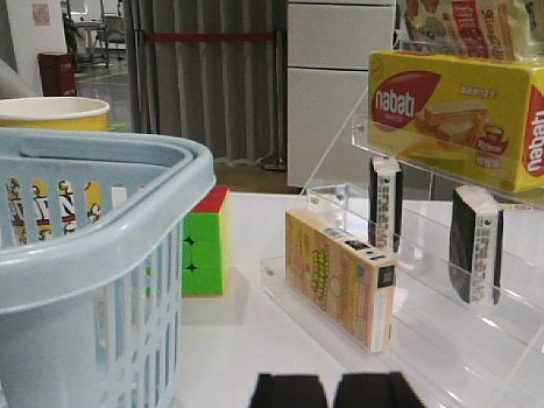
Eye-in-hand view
Out of the tissue and the yellow nabati box located at 463,106, which is the smaller object in actual size?
The tissue.
How far should the yellow nabati box located at 463,106 move left/right, up/down and forward/back, in the camera's frame, to reach where the tan carton located at 340,275 is?
Left 9.6 cm / down 13.6 cm / forward 3.5 cm.
From the camera's view, does the colour cube located at 209,240 sit to the right or to the left of the tissue?
Left.
Considering only the image's vertical axis, to reach the yellow nabati box located at 463,106, which way does the colour cube located at 209,240 need to move?
Up.
Say whether the tissue appears up or down from the yellow nabati box located at 463,106 in the image.
Down.
